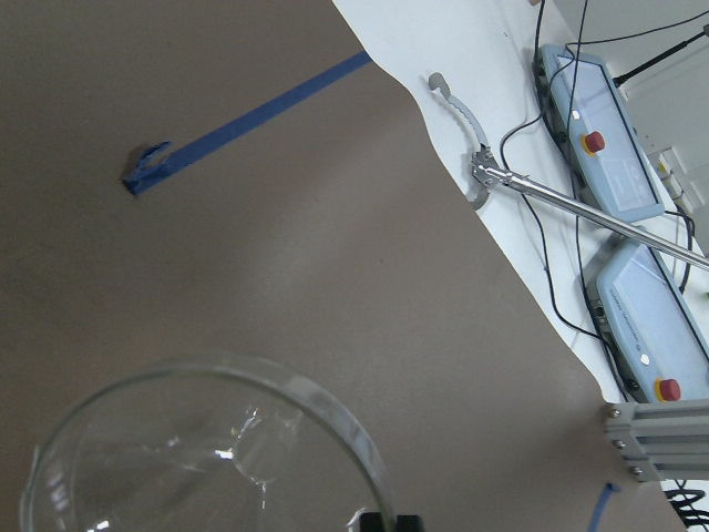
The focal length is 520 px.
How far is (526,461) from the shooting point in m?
0.374

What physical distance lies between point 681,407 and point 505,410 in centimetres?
15.0

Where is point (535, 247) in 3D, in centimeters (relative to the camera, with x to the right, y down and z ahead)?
(22.6, -2.7, 64.5)

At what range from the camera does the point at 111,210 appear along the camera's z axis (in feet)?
0.800

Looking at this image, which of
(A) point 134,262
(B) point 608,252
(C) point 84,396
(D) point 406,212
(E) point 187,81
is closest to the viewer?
(C) point 84,396

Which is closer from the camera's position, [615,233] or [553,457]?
[553,457]

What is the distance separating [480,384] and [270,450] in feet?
0.570

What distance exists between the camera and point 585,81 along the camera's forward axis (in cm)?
80.8

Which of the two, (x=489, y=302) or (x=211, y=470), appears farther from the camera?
(x=489, y=302)

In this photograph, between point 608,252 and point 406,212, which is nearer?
point 406,212

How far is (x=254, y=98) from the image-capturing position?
31.3 centimetres

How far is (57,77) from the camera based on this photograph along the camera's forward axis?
245 mm

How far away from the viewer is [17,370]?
204 millimetres

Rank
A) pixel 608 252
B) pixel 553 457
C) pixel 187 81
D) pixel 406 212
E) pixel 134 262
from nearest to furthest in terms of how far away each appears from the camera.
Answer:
pixel 134 262 < pixel 187 81 < pixel 406 212 < pixel 553 457 < pixel 608 252

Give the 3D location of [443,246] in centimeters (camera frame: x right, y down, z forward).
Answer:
(6.5, -1.7, 38.0)

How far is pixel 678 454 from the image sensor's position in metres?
0.406

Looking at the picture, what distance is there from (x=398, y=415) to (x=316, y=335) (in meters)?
0.073

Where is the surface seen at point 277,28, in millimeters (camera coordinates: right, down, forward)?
(-51, -159, 340)

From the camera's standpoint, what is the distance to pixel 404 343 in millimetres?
333

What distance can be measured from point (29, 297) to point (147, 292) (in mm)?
48

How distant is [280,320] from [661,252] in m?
0.696

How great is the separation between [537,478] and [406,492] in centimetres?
12.8

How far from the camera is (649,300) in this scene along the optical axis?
0.728 metres
